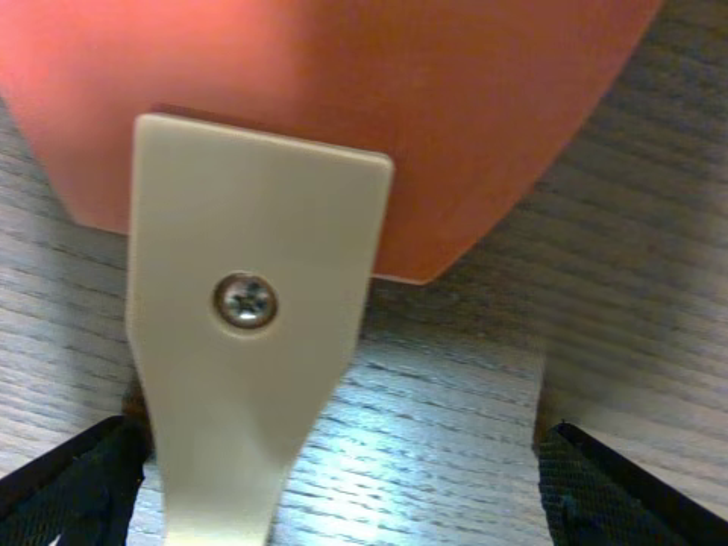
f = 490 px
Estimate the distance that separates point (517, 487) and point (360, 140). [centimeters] ~8.2 centimeters
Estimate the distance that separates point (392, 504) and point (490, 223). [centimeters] ~6.7 centimeters
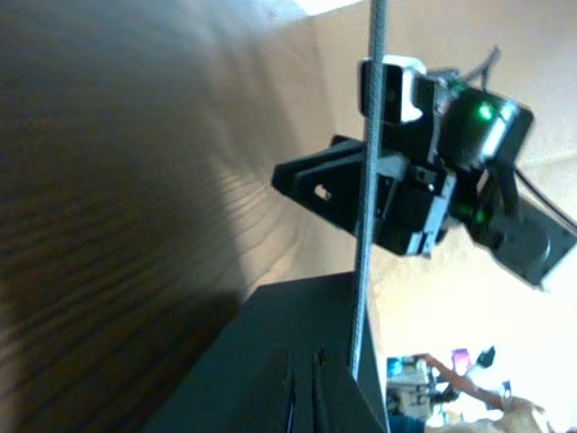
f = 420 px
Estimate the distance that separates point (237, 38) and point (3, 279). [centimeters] ~33.9 centimeters
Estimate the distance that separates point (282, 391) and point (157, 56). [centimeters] ~24.5 centimeters
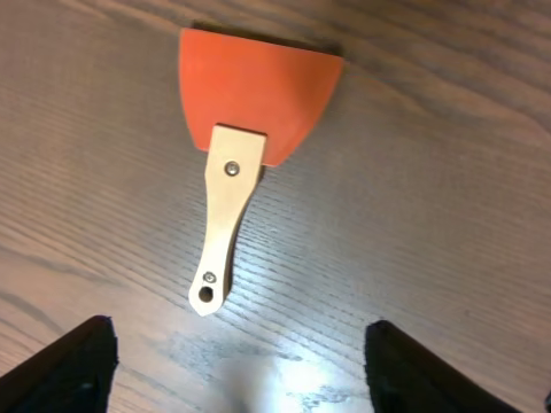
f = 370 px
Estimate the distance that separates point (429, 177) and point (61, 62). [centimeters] ~26.1 centimeters
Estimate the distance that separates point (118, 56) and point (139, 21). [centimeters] ~2.7 centimeters
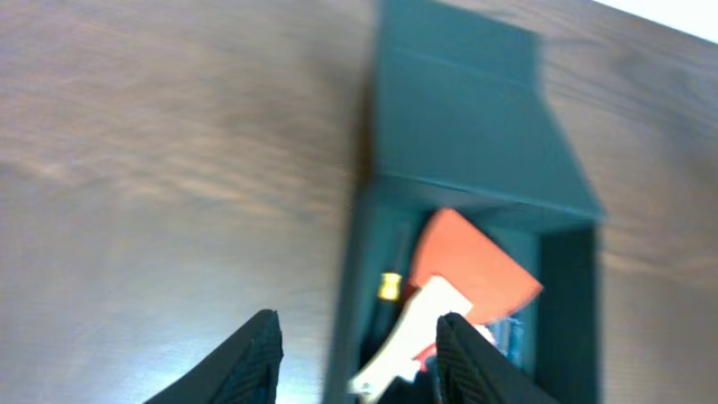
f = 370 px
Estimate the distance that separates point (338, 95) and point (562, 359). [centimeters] ~31.1 centimeters
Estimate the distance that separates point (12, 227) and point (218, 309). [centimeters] ~16.0 centimeters
